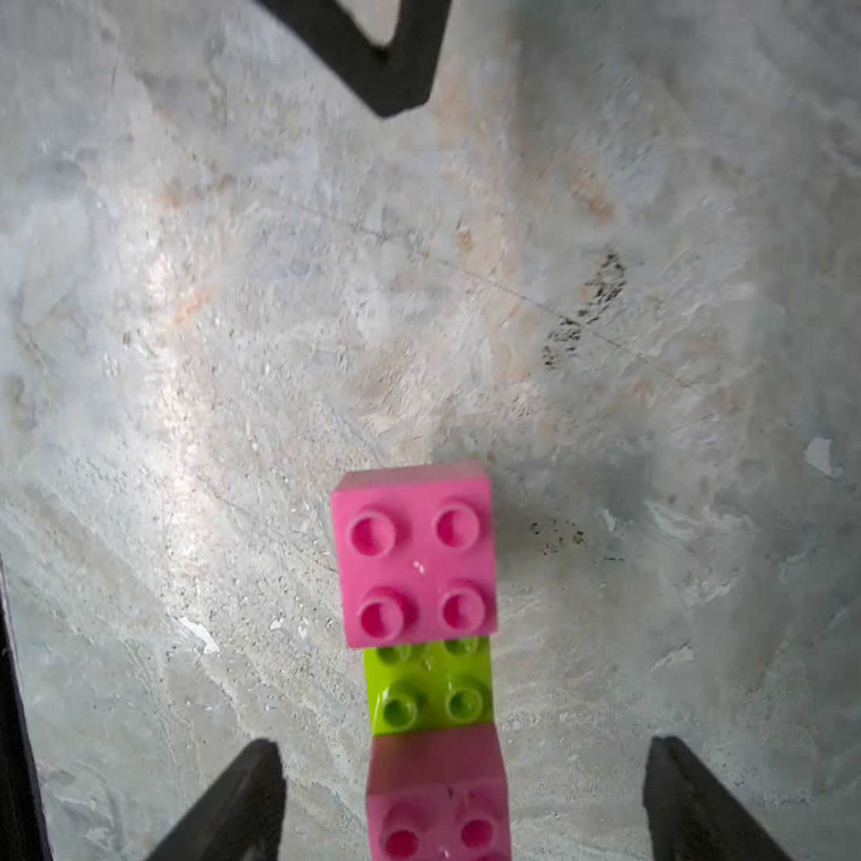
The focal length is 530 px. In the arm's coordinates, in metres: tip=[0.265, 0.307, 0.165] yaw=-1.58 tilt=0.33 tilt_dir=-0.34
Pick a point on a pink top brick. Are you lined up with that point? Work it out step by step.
Pink top brick: at (440, 843)
Going straight down, the gripper lands at: (443, 665)
Error right in the image ≈ -0.003 m
Error up in the image ≈ -0.029 m
Image right, in the arm's axes = (cos(yaw), sin(yaw)) = (cos(-1.58), sin(-1.58)) = (-0.009, -1.000)
Image up, in the arm's axes = (-sin(yaw), cos(yaw)) = (1.000, -0.009)
Move = error right × image right + error up × image up = -0.003 × (-0.009, -1.000) + (-0.029) × (1.000, -0.009) = (-0.029, 0.003) m
New position = tip + move = (0.265, 0.307) + (-0.029, 0.003) = (0.236, 0.310) m
Length of the move = √((-0.029)² + 0.003²) = 0.029 m
Lined up (within 0.02 m)? 0.029 ≥ 0.02, so no
